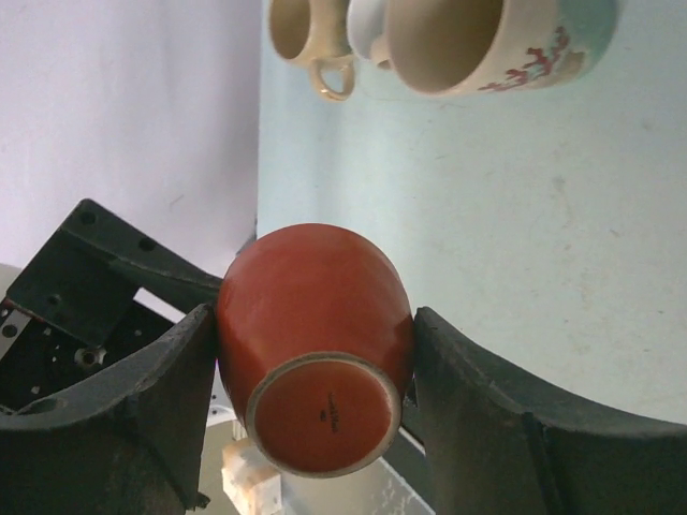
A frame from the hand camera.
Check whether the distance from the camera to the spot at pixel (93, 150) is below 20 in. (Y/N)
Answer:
N.
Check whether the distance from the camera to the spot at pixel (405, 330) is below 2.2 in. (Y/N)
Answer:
N.
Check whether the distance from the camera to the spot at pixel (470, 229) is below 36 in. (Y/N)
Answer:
Y.
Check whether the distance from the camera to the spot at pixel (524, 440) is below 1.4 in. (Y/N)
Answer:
N.
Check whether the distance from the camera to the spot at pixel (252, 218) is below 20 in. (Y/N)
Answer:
N.
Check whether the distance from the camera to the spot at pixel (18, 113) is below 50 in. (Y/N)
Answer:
Y.
